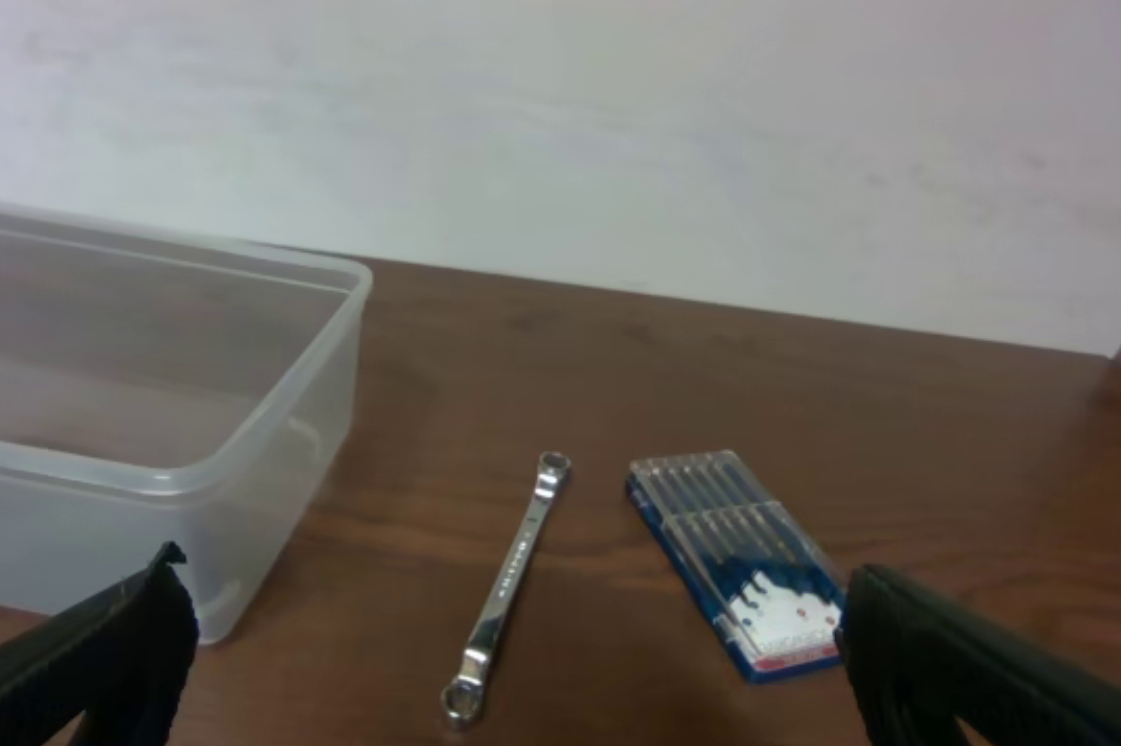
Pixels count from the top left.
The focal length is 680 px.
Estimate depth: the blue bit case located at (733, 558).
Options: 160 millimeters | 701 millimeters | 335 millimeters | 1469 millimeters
335 millimeters
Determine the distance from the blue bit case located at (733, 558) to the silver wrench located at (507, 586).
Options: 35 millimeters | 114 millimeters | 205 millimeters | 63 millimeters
114 millimeters
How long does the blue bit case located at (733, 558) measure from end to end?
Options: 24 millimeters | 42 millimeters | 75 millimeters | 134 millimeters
134 millimeters
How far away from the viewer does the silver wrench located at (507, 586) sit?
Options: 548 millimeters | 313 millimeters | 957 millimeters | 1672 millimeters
313 millimeters
